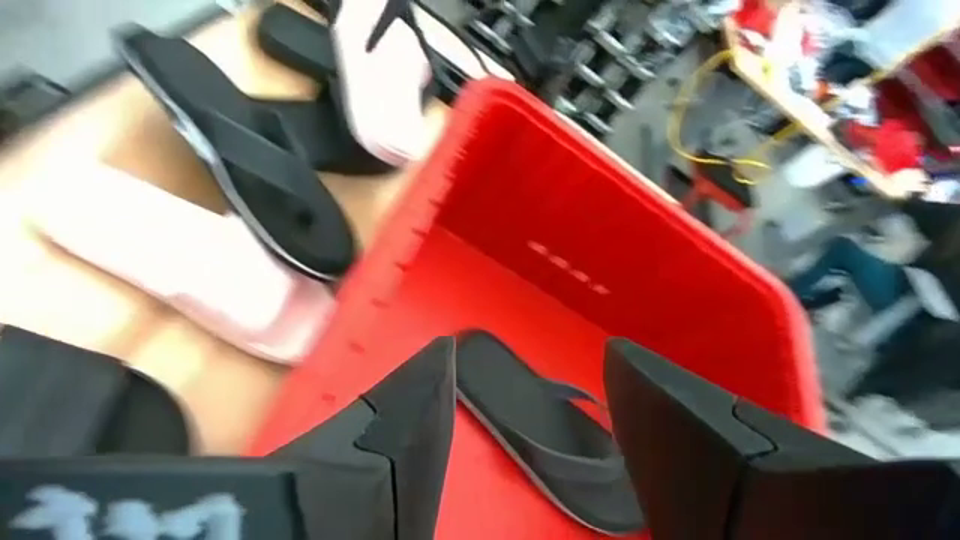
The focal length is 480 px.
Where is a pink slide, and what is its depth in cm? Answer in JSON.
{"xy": [174, 248], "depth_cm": 40.0}
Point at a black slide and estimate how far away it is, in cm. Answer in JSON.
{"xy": [561, 447], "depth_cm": 50.2}
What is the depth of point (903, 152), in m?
2.291
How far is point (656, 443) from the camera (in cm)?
8.0
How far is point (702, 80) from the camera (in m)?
2.600
